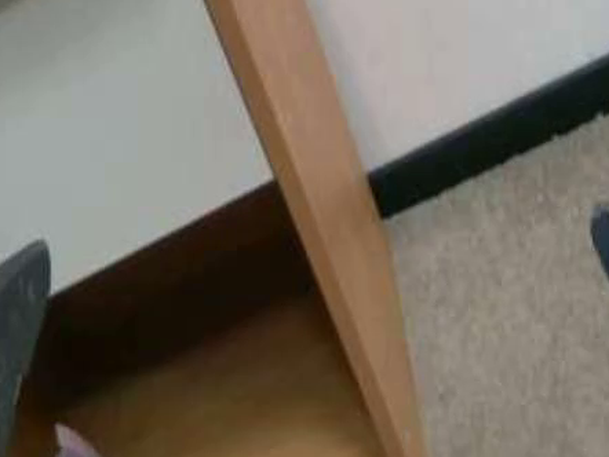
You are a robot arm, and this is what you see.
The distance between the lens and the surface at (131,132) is 0.382 m.
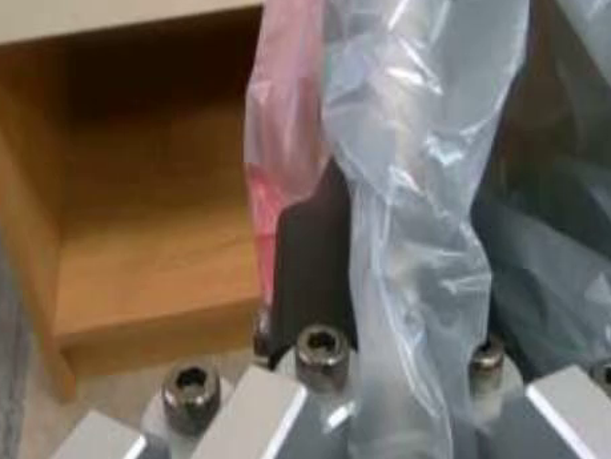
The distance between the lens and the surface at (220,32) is 0.698 m.
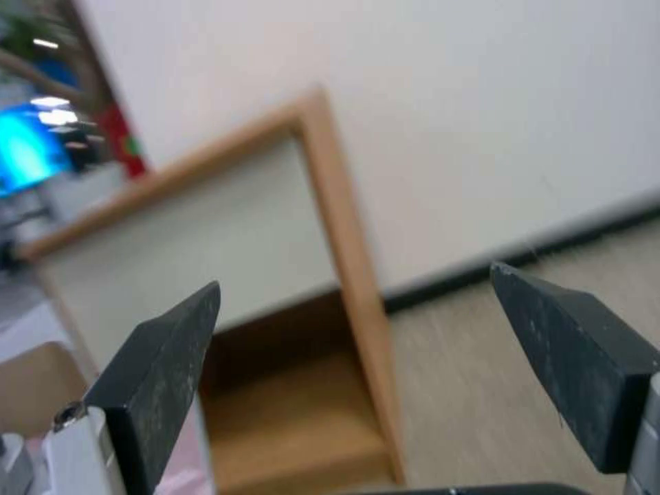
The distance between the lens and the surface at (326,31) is 0.625 m.
